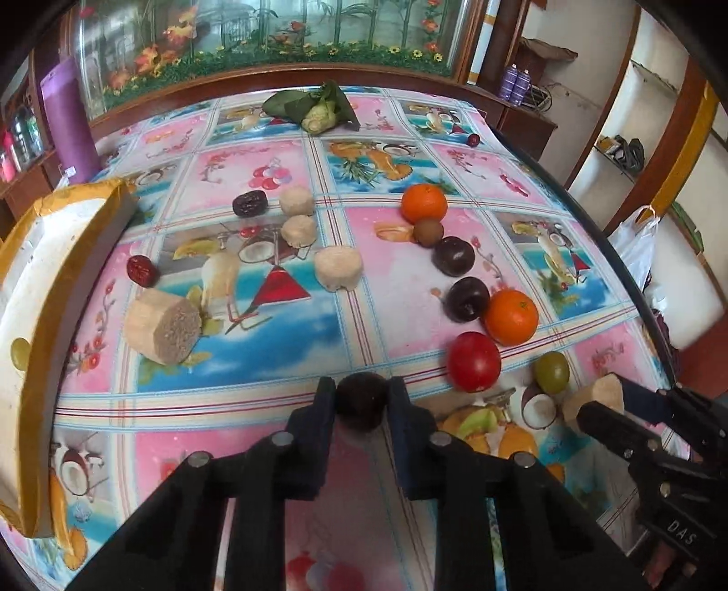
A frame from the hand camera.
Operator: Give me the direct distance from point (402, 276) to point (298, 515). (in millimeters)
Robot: 149 millimeters
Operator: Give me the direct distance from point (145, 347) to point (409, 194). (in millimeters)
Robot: 195 millimeters
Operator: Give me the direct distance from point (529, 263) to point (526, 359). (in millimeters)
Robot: 99 millimeters
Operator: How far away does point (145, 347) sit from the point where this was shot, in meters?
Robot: 0.106 meters
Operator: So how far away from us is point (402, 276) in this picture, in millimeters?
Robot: 178 millimeters
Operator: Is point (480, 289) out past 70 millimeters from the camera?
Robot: Yes
